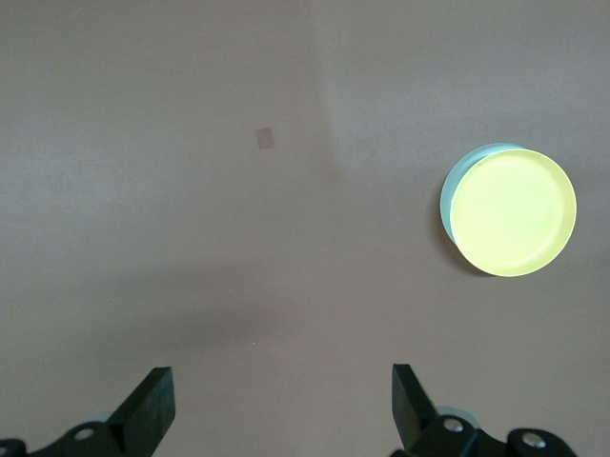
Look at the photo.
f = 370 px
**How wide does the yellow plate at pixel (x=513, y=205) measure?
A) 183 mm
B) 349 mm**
A)

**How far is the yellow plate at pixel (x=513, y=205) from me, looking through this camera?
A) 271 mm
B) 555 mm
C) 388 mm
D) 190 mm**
B)

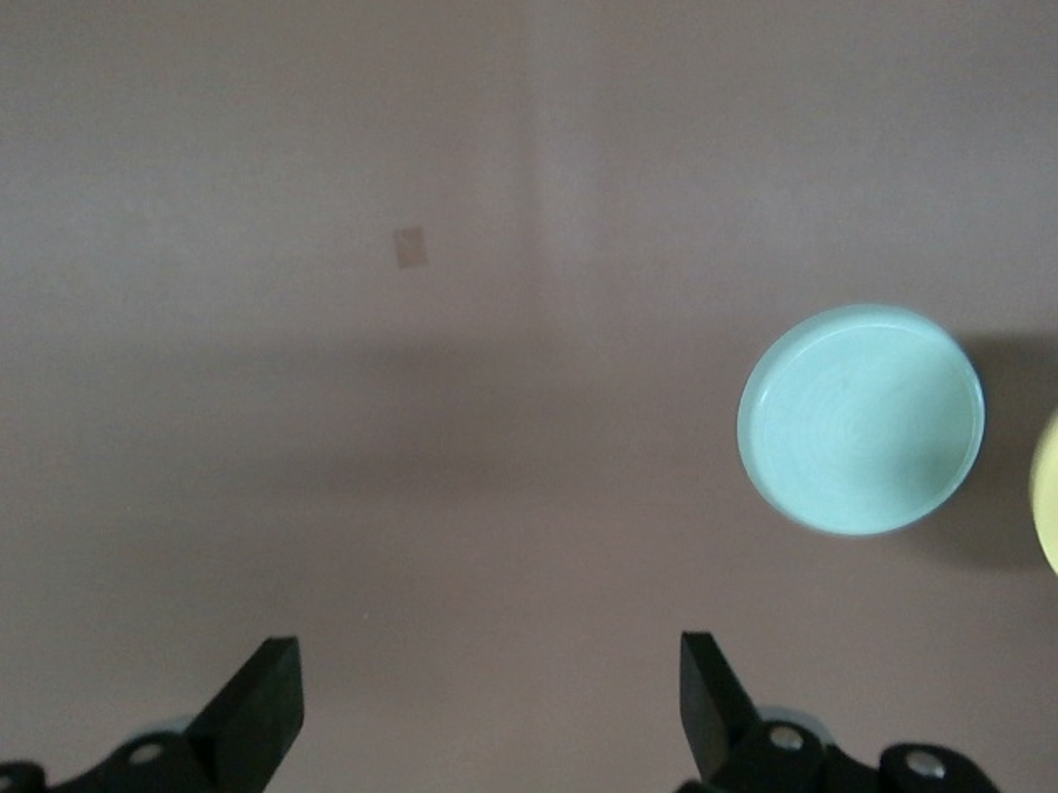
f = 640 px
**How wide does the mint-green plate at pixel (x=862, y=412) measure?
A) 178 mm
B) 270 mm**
A)

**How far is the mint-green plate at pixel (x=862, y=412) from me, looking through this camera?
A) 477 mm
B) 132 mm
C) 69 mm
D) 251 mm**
A)

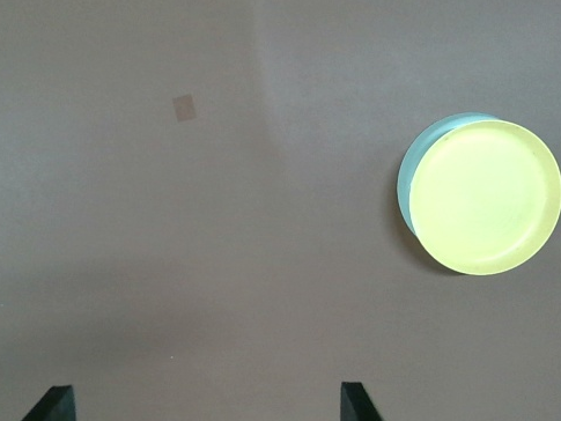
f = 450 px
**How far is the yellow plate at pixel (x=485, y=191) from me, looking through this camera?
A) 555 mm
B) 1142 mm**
A)

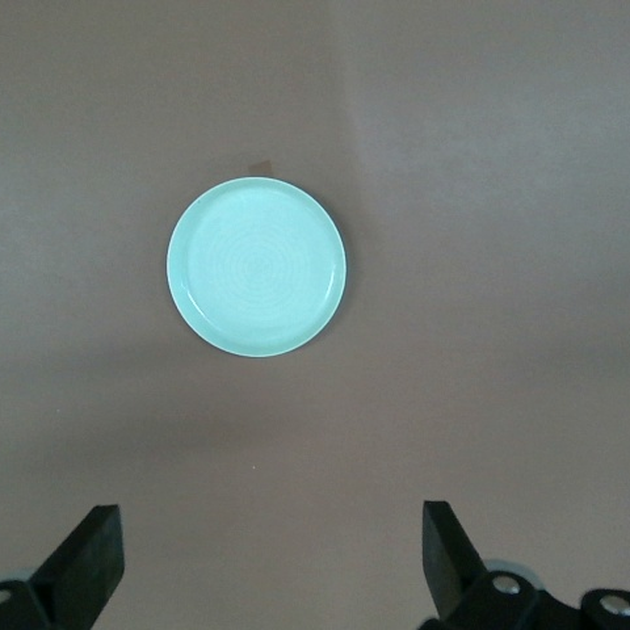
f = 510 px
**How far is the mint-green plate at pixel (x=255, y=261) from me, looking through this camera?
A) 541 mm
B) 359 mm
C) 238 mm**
A)

